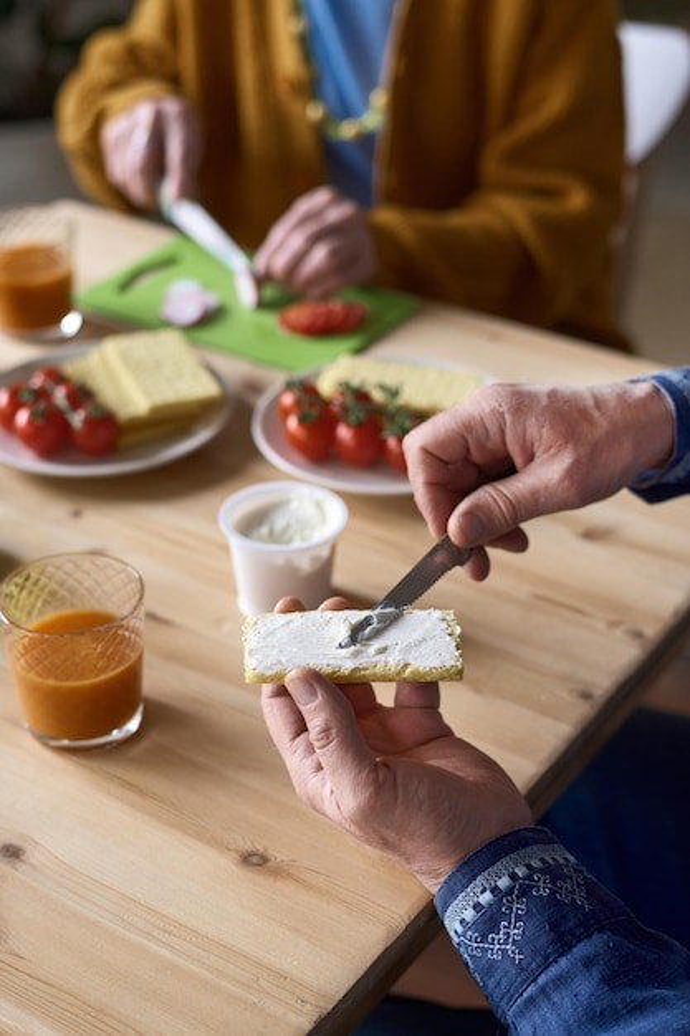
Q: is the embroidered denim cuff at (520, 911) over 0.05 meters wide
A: Yes
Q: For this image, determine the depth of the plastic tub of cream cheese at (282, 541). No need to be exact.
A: 1.4 meters
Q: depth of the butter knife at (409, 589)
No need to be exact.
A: 1.2 meters
